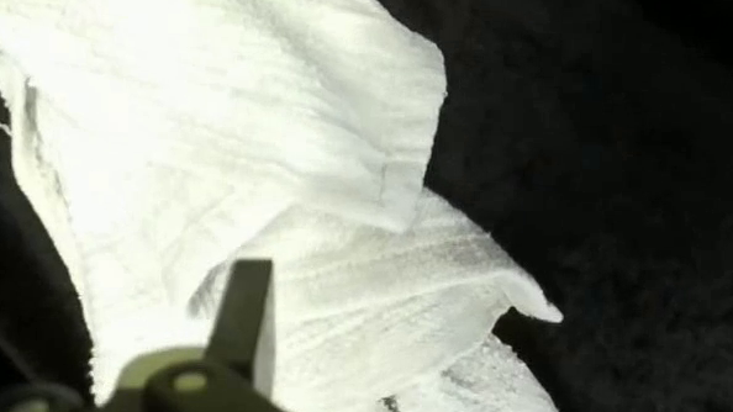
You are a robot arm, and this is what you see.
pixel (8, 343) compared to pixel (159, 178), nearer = pixel (159, 178)
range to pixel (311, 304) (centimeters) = 28.6
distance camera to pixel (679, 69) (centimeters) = 28.2
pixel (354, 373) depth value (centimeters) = 29.4
